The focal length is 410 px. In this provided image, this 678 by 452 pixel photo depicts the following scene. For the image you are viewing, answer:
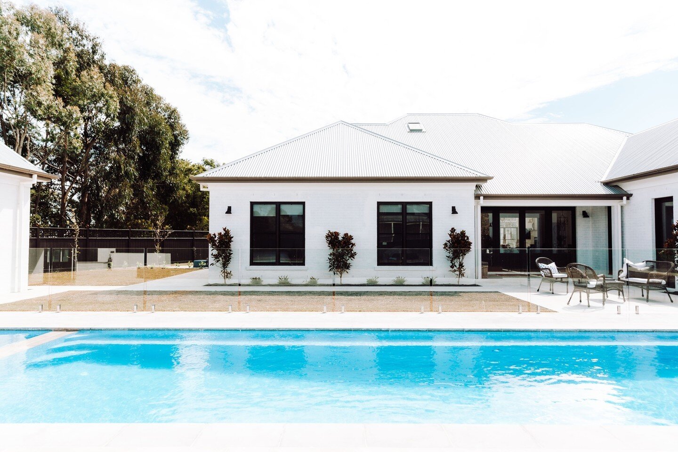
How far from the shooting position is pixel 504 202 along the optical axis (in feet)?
50.1

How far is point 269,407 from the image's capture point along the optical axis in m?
5.09

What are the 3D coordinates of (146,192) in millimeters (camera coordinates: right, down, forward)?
(-12702, -2218, 27016)

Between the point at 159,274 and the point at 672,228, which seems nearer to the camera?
the point at 672,228

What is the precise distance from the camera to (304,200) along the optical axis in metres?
14.2

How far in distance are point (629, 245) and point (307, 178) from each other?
39.4 feet

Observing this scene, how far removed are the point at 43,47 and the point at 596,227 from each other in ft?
92.8

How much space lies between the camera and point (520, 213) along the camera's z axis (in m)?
17.2

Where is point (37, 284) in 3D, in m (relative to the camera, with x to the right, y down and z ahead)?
(-8.82, 1.70, 12.01)

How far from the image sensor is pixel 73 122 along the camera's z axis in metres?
22.5

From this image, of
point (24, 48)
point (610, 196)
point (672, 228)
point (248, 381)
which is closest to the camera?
point (248, 381)

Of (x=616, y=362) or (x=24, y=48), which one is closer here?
(x=616, y=362)

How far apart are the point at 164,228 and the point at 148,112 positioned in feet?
25.7

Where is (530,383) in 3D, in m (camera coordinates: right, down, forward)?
(2.72, 2.23, 5.81)

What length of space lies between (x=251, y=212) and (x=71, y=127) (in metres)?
15.1

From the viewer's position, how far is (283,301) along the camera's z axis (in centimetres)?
1045

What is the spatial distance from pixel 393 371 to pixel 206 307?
17.5 ft

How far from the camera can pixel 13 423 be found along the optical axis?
4035mm

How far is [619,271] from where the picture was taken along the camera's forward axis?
11195 mm

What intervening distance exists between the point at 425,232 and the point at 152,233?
1813cm

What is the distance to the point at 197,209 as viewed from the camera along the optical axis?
33.4 metres

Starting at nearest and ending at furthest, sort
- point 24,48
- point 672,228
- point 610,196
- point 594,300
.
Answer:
point 594,300
point 672,228
point 610,196
point 24,48

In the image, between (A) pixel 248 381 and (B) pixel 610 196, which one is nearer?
(A) pixel 248 381
